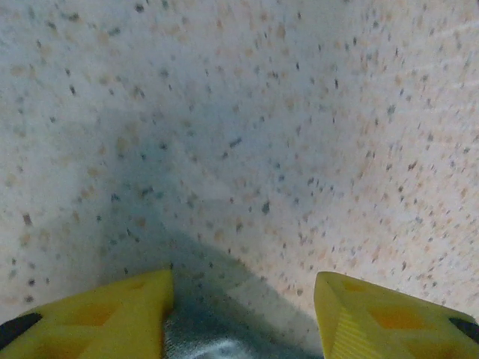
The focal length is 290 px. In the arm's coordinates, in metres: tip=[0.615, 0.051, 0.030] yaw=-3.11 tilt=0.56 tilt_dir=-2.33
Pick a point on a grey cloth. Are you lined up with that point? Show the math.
Grey cloth: pixel (197, 333)
Spot straight below the gripper: (230, 272)
Offset right in the picture ≈ -0.013 m
Offset up in the picture ≈ -0.021 m
Picture right, in the arm's axes = (cos(yaw), sin(yaw)) = (cos(-3.11), sin(-3.11)) = (-1.000, -0.032)
Picture up, in the arm's axes = (-sin(yaw), cos(yaw)) = (0.032, -1.000)
Move = offset right × picture right + offset up × picture up = -0.013 × (-1.000, -0.032) + (-0.021) × (0.032, -1.000) = (0.012, 0.021) m
New position = tip + move = (0.615, 0.051) + (0.012, 0.021) = (0.627, 0.072) m
Distance to move = √(0.012² + 0.021²) = 0.024 m
Lined up (within 0.02 m)? 0.024 ≥ 0.02, so no
